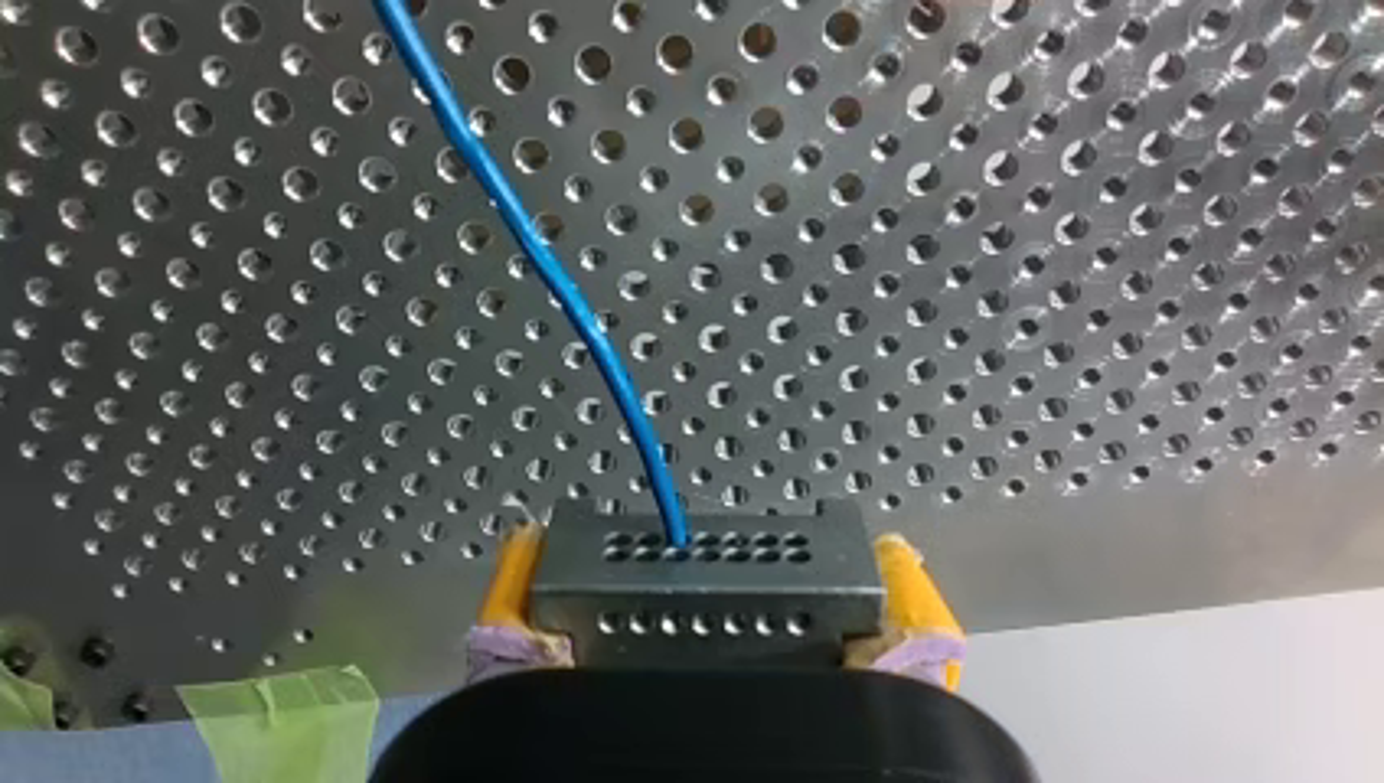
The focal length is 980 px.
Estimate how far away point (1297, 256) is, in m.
0.275
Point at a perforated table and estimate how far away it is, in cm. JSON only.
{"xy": [1059, 327], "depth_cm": 28.7}
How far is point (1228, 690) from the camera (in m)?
0.427
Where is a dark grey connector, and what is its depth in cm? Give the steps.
Location: (703, 579)
Endpoints: (533, 583), (879, 583)
Size in the image = 879 − 533 = 346 px
True size ≈ 3.7 cm
Depth = focal length × true size ÷ size in the image = 980 × 3.7 ÷ 346 = 10.5 cm
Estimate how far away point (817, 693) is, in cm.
8.2
